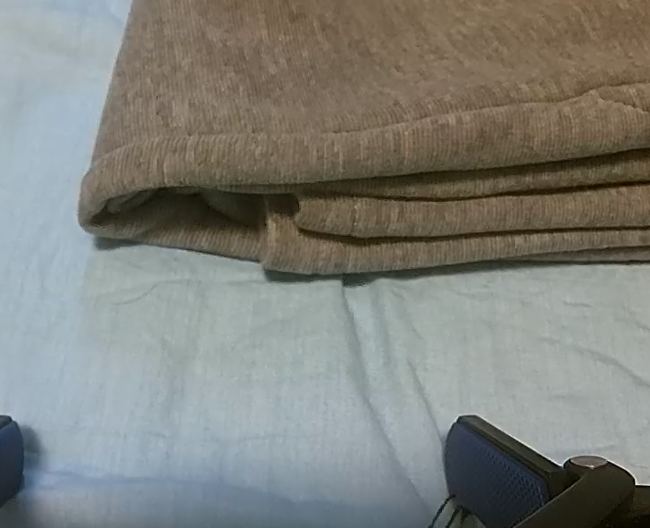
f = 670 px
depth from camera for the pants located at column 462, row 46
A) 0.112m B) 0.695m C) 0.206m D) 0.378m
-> C) 0.206m
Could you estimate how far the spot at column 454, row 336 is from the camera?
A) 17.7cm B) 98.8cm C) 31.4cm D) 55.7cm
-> A) 17.7cm
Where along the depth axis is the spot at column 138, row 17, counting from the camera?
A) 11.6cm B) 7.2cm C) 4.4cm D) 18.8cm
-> D) 18.8cm
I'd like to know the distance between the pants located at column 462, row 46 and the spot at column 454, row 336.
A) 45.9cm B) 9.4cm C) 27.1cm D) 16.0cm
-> B) 9.4cm
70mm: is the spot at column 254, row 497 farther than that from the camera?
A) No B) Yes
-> B) Yes
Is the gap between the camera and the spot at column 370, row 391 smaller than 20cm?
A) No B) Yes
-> B) Yes
